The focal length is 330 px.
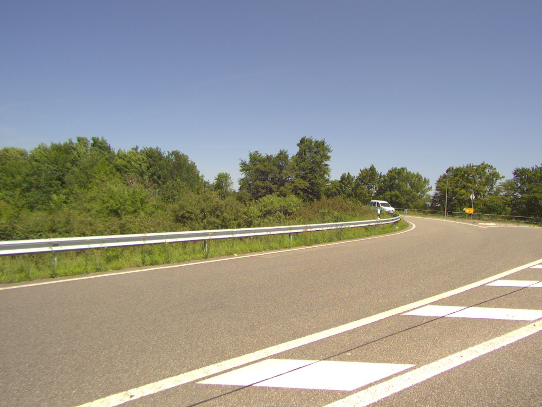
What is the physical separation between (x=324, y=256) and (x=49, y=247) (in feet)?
21.5

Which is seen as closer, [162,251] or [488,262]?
[488,262]

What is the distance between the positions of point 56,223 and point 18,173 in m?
40.7

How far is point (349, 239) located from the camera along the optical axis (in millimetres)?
13780

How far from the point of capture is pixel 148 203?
31.8 metres

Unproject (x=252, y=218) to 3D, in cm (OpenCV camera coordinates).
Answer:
(-84, 67, 1511)

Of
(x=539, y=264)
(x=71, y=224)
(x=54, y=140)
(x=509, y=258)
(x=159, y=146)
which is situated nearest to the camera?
(x=539, y=264)

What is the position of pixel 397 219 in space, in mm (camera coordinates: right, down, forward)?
(9837, 1186, 25576)

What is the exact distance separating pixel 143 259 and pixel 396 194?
5918cm

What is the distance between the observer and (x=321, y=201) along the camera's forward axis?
102 feet

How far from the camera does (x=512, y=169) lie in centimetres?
4902

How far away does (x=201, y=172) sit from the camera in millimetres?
79362

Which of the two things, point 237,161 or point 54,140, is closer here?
point 237,161

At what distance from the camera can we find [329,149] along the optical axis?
4715 cm

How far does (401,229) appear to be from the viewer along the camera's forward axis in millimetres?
18598

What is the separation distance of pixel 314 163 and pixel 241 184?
10016mm

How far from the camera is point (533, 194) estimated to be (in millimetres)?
44188

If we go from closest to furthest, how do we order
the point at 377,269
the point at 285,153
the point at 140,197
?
the point at 377,269 → the point at 140,197 → the point at 285,153

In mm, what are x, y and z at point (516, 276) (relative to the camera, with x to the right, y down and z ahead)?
(5119, 1469, 6820)

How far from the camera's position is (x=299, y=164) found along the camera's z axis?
4440 centimetres

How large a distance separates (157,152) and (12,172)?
28.2 meters

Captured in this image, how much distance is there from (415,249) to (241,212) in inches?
312

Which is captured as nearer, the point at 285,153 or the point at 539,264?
the point at 539,264
